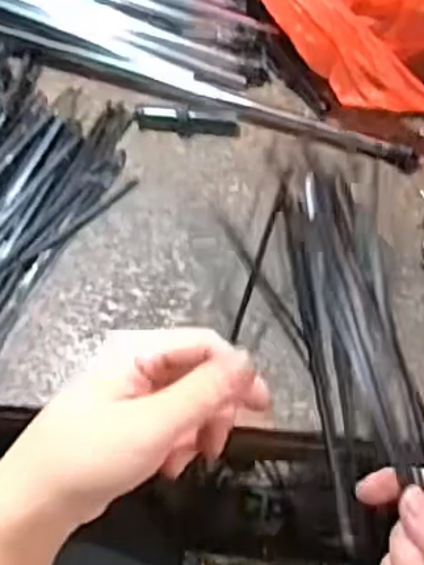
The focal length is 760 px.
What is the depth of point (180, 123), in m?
0.55
